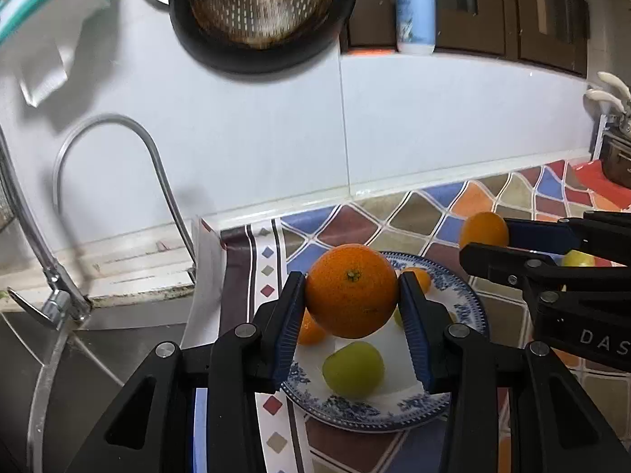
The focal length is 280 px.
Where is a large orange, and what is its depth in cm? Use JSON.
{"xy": [350, 291], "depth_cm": 9.6}
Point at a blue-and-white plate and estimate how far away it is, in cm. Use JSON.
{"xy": [400, 403], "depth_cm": 18.1}
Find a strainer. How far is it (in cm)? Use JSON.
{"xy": [265, 16], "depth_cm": 23.5}
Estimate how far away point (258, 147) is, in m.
0.348
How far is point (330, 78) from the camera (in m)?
0.332
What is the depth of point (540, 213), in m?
0.414
